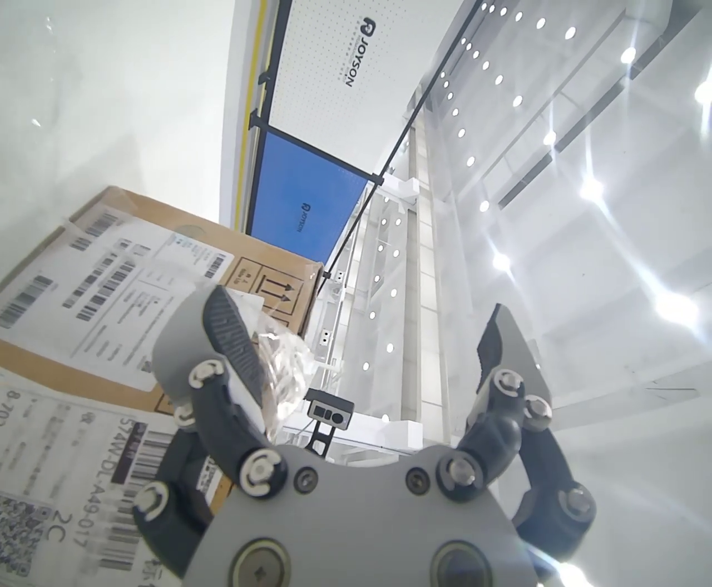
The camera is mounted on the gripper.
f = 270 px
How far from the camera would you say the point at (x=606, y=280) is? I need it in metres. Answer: Approx. 3.90 m.
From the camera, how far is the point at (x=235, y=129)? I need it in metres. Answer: Approx. 1.87 m.
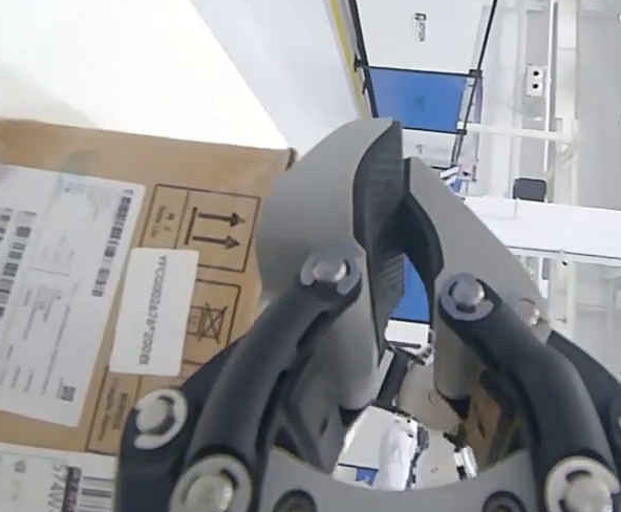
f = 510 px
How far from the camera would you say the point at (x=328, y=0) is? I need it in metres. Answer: Approx. 3.18 m.
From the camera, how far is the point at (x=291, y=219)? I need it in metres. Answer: Approx. 0.11 m.
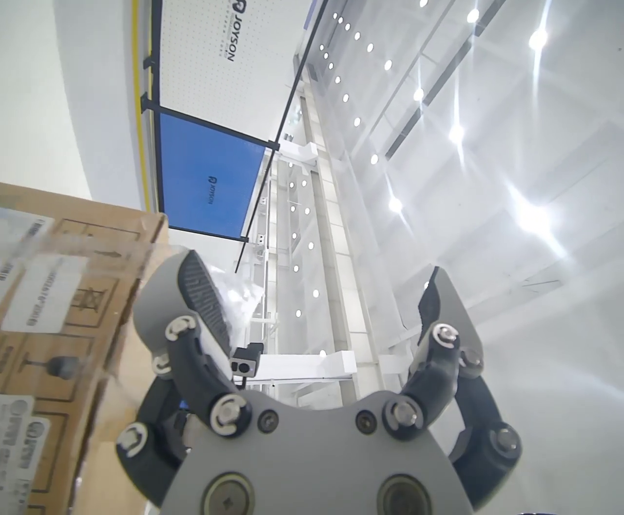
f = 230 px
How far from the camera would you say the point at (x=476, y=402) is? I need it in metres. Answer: Approx. 0.07 m.
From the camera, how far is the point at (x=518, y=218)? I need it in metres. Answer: Approx. 3.70 m.
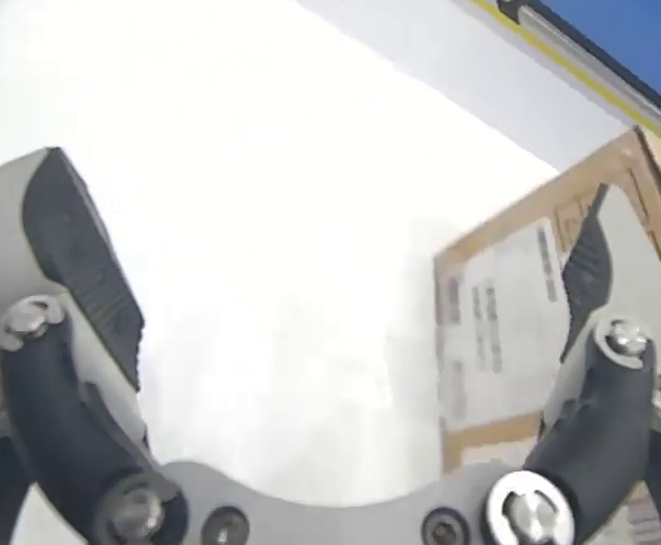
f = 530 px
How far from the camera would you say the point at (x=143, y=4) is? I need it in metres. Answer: Approx. 0.32 m.
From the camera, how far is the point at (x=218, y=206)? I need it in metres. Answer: Approx. 0.30 m.
